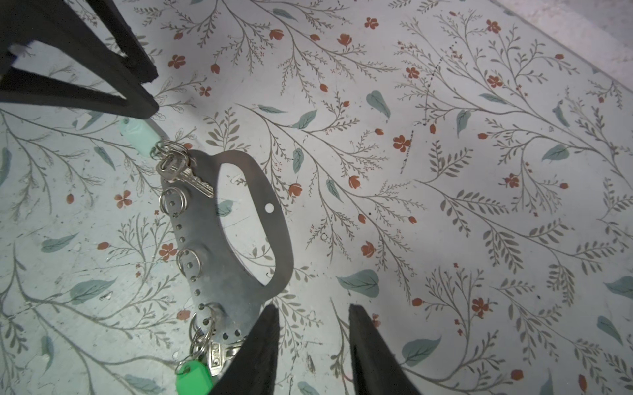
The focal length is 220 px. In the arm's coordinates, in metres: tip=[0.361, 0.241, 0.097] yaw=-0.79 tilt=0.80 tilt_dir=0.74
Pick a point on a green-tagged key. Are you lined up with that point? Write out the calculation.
Green-tagged key: at (188, 380)
Spot straight below the gripper: (307, 297)
Gap right in the picture ≈ -0.080 m
Gap up in the picture ≈ -0.046 m
Picture right, in the arm's axes = (cos(yaw), sin(yaw)) = (cos(-0.79), sin(-0.79)) = (0.704, -0.710)
Picture up, in the arm's axes = (-sin(yaw), cos(yaw)) = (0.710, 0.704)
Move = gap right * picture right + gap up * picture up = -0.080 * (0.704, -0.710) + (-0.046) * (0.710, 0.704) = (-0.089, 0.024) m
Goal = tip + move = (0.361, 0.241) + (-0.089, 0.024) = (0.272, 0.265) m
Length of the move = sqrt((-0.089)^2 + 0.024^2) = 0.092 m
Lined up (within 0.02 m)? 0.092 >= 0.02, so no
